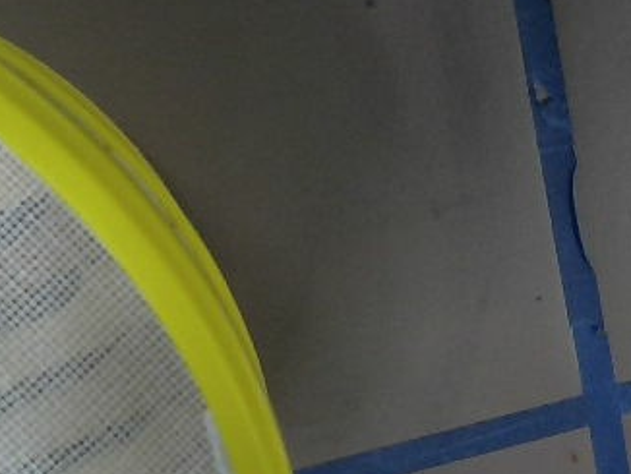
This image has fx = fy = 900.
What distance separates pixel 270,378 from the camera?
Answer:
around 251 millimeters
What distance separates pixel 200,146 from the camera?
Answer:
around 237 millimeters
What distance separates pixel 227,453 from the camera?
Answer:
around 126 millimeters
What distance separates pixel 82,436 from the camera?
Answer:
around 156 millimeters
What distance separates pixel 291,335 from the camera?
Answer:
around 250 millimeters
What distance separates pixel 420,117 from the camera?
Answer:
around 247 millimeters
